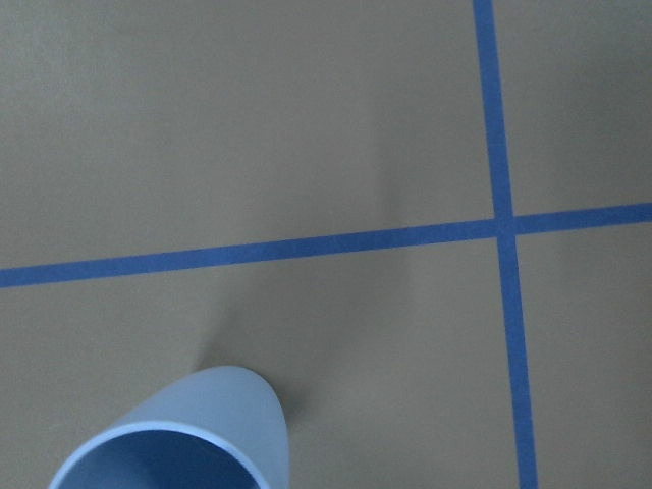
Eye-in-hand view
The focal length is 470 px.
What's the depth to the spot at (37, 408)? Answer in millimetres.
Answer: 258 mm
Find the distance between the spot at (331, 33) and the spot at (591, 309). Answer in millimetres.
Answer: 200 mm
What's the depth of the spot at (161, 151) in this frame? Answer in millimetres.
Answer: 250 mm
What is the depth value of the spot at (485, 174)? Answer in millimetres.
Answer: 249 mm
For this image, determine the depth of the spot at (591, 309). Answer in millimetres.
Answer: 252 mm
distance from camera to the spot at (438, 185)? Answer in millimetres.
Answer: 249 mm
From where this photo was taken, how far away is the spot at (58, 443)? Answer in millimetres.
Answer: 259 mm
